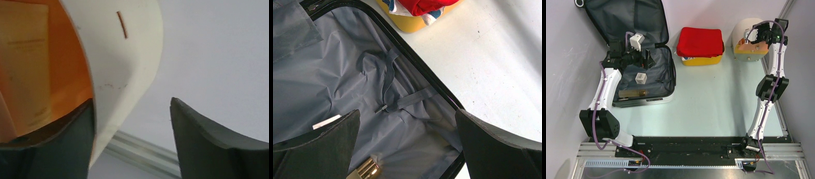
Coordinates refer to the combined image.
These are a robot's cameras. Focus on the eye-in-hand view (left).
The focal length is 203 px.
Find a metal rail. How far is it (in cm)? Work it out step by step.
Position in the image: (148, 155)
Edge pixels: (141, 169), (152, 144)
Size in pixels = sqrt((152 - 141)^2 + (169 - 144)^2) = 27 px
True size: about 4.4 cm
Depth = focal length * true size / size in pixels = 203 * 4.4 / 27 = 33.1 cm
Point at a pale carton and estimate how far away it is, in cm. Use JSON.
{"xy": [16, 62], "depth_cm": 15.2}
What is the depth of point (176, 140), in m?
0.125
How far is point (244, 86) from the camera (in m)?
0.235
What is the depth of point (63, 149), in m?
0.079
